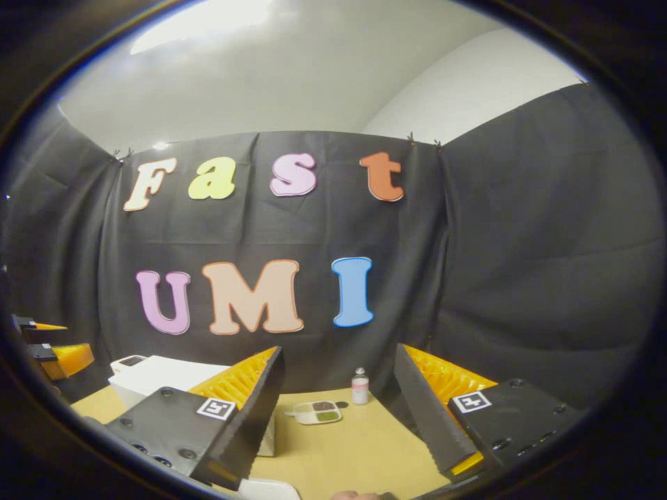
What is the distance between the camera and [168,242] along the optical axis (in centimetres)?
74.3

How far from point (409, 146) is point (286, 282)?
3.392 feet

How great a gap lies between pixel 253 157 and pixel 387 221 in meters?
0.703

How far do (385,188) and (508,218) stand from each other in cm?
58.3

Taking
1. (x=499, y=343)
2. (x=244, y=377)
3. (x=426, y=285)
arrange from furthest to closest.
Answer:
(x=426, y=285) > (x=499, y=343) > (x=244, y=377)

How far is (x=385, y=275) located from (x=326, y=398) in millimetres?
649

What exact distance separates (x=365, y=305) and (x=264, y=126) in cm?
240.2

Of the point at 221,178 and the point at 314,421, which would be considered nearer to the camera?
the point at 314,421

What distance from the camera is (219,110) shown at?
162.5cm

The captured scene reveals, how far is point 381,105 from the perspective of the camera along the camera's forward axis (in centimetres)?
181.1

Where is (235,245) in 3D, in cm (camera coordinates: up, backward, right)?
(2.1, -80.7, -38.3)

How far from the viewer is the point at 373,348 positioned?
2.956 feet

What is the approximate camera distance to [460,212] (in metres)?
0.935

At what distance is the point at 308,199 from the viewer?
0.929 m

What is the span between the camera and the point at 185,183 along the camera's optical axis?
798mm

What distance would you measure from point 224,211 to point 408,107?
170.1 cm

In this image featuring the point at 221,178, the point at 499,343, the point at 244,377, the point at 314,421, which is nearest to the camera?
the point at 244,377

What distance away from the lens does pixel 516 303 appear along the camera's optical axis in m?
0.591

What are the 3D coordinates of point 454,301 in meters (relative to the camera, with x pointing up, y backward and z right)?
(-0.270, -0.898, 0.563)

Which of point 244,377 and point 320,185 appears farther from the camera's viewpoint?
point 320,185

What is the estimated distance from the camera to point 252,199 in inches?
34.00

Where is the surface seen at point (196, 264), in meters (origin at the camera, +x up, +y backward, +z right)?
(-0.061, -0.760, -0.540)

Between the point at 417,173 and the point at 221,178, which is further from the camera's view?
the point at 417,173
